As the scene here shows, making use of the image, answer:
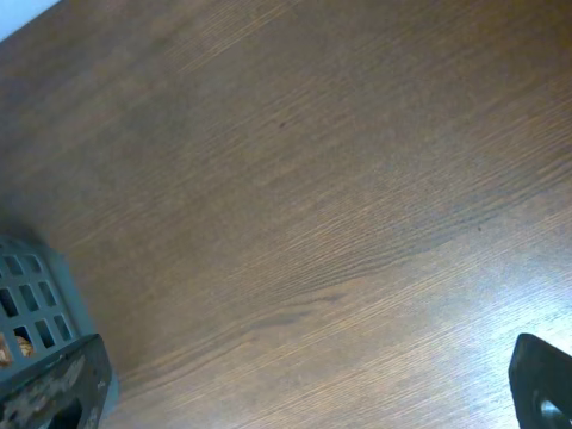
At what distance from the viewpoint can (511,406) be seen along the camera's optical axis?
343mm

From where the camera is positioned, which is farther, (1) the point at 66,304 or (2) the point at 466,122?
(1) the point at 66,304

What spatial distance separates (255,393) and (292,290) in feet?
0.373

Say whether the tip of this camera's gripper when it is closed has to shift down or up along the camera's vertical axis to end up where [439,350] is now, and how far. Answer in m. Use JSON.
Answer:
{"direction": "down", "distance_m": 0.095}

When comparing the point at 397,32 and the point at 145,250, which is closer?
the point at 397,32

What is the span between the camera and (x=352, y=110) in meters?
0.374

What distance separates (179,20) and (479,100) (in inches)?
12.36

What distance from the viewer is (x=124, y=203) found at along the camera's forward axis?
1.392 feet

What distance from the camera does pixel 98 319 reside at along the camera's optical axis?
432mm

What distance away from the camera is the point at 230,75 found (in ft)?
1.310

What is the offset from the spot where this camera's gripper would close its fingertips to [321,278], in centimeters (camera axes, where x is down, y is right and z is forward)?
(2.8, 2.9, 28.6)

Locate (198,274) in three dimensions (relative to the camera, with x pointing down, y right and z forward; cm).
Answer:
(6.2, -8.9, 40.7)

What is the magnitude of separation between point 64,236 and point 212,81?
0.234m

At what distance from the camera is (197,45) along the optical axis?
0.406 metres

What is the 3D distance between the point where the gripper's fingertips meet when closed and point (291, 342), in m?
0.308

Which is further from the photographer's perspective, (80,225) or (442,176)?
(80,225)

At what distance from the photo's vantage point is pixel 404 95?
36.3cm

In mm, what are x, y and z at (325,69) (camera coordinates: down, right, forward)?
(-143, 40, 379)

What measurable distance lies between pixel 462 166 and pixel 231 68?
0.249 metres

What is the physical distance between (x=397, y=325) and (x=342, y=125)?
20.1cm

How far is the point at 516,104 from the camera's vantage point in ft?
1.120

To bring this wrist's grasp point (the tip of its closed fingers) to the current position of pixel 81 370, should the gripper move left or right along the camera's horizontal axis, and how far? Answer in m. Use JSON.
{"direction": "left", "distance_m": 0.051}

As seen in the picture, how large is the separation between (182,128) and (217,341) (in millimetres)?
224

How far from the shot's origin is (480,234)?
13.74 inches

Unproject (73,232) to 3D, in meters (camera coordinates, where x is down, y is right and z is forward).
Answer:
(0.020, -0.231, 0.437)
